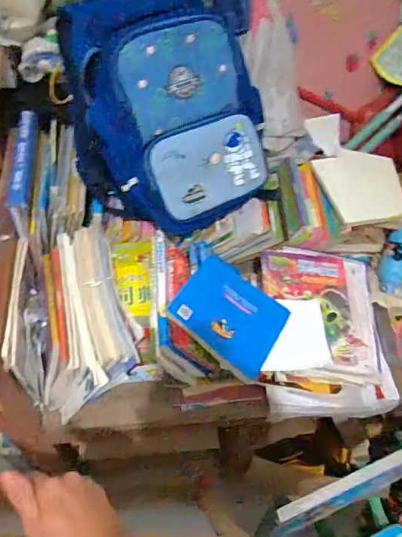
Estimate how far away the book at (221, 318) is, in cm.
76.1
